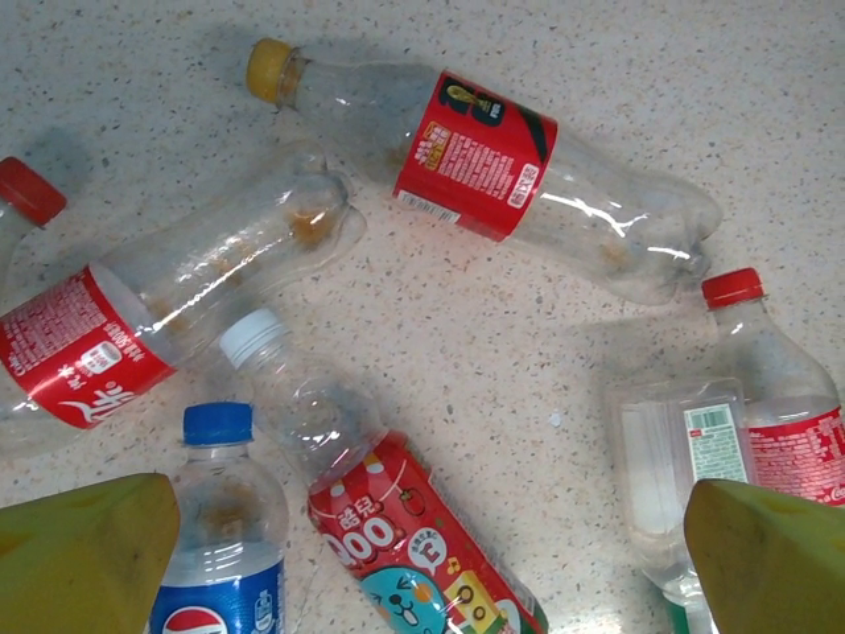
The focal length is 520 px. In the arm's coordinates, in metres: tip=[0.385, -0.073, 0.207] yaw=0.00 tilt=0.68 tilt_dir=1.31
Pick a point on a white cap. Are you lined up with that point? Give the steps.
White cap: pixel (259, 326)
Where the gripper would land if lowered straight down: (367, 448)
Offset right in the picture: about -0.051 m
Offset up in the picture: about 0.055 m
Picture right, in the arm's axes = (cos(yaw), sin(yaw)) = (cos(0.00), sin(0.00)) = (1.000, 0.000)
Picture up, in the arm's axes = (-sin(yaw), cos(yaw)) = (0.000, 1.000)
Move = offset right * picture right + offset up * picture up = -0.051 * (1.000, 0.000) + 0.055 * (0.000, 1.000) = (-0.051, 0.055) m
Target = tip + move = (0.385, -0.073) + (-0.051, 0.055) = (0.334, -0.018) m
Length of the move = sqrt((-0.051)^2 + 0.055^2) = 0.075 m
Lined up (within 0.02 m)? 0.075 >= 0.02, so no
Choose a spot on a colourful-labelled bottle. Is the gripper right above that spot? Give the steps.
Colourful-labelled bottle: pixel (376, 509)
Where the gripper would land if lowered straight down: (367, 448)
Offset right in the picture: about 0.004 m
Offset up in the picture: about -0.025 m
Picture right, in the arm's axes = (cos(yaw), sin(yaw)) = (cos(0.00), sin(0.00)) = (1.000, 0.000)
Picture up, in the arm's axes = (-sin(yaw), cos(yaw)) = (0.000, 1.000)
Move = offset right * picture right + offset up * picture up = 0.004 * (1.000, 0.000) + (-0.025) * (0.000, 1.000) = (0.004, -0.025) m
Target = tip + move = (0.385, -0.073) + (0.004, -0.025) = (0.389, -0.098) m
Length of the move = sqrt(0.004^2 + (-0.025)^2) = 0.025 m
Lined up (within 0.02 m)? 0.025 >= 0.02, so no
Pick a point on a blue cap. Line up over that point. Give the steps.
Blue cap: pixel (209, 423)
Where the gripper would land if lowered straight down: (367, 448)
Offset right in the picture: about -0.070 m
Offset up in the picture: about 0.010 m
Picture right, in the arm's axes = (cos(yaw), sin(yaw)) = (cos(0.00), sin(0.00)) = (1.000, 0.000)
Picture up, in the arm's axes = (-sin(yaw), cos(yaw)) = (0.000, 1.000)
Move = offset right * picture right + offset up * picture up = -0.070 * (1.000, 0.000) + 0.010 * (0.000, 1.000) = (-0.070, 0.010) m
Target = tip + move = (0.385, -0.073) + (-0.070, 0.010) = (0.315, -0.063) m
Length of the move = sqrt((-0.070)^2 + 0.010^2) = 0.071 m
Lined up already (within 0.02 m)? 0.071 >= 0.02, so no
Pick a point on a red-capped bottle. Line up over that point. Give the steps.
Red-capped bottle: pixel (794, 410)
Where the gripper would land if lowered straight down: (367, 448)
Offset right in the picture: about 0.223 m
Offset up in the picture: about 0.018 m
Picture right, in the arm's axes = (cos(yaw), sin(yaw)) = (cos(0.00), sin(0.00)) = (1.000, 0.000)
Picture up, in the arm's axes = (-sin(yaw), cos(yaw)) = (0.000, 1.000)
Move = offset right * picture right + offset up * picture up = 0.223 * (1.000, 0.000) + 0.018 * (0.000, 1.000) = (0.223, 0.018) m
Target = tip + move = (0.385, -0.073) + (0.223, 0.018) = (0.608, -0.055) m
Length of the move = sqrt(0.223^2 + 0.018^2) = 0.224 m
Lined up already (within 0.02 m)? 0.224 >= 0.02, so no
